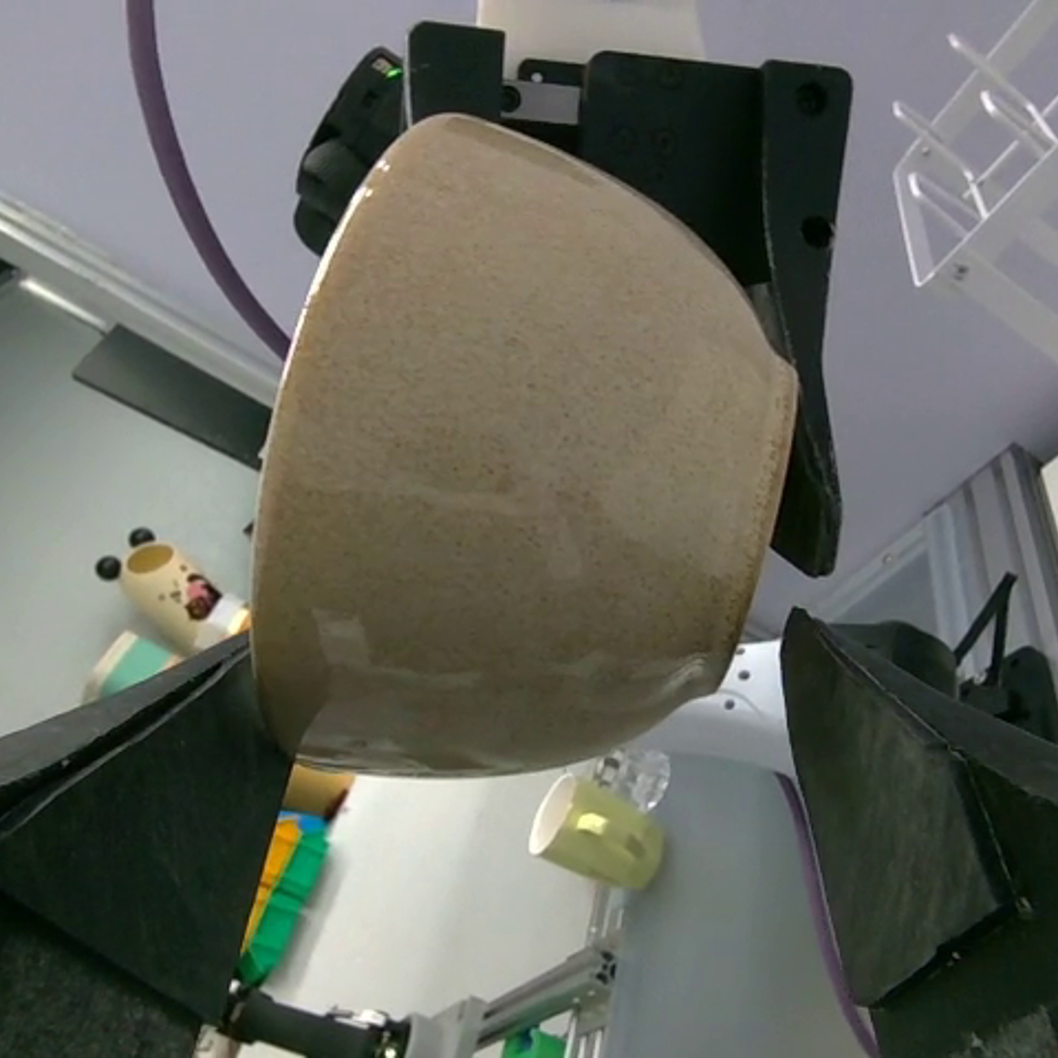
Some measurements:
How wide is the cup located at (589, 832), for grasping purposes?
about 0.076 m

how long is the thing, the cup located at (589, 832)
about 0.122 m

